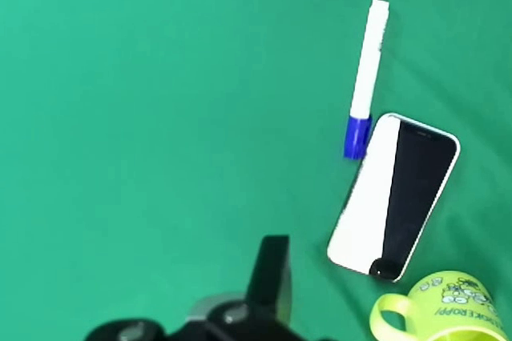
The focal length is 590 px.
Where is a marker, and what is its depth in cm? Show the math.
Pixel: (358, 126)
Endpoints: (353, 158), (380, 0)
Size in the image = sqrt((380 - 353)**2 + (158 - 0)**2) = 160 px
Physical size ~ 13.1 cm
Distance from the camera = focal length * physical size / size in the image = 590 * 13.1 / 160 = 48.3 cm
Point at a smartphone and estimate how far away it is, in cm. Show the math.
Pixel: (412, 154)
Endpoints: (364, 273), (423, 124)
Size in the image = sqrt((423 - 364)**2 + (273 - 124)**2) = 160 px
Physical size ~ 15.0 cm
Distance from the camera = focal length * physical size / size in the image = 590 * 15.0 / 160 = 55.3 cm
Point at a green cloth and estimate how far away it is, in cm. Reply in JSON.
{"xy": [94, 48], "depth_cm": 48.6}
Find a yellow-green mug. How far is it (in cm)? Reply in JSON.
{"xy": [433, 310], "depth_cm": 50.0}
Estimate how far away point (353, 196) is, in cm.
52.3
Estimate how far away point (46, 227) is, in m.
0.54
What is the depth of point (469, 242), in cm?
53.9
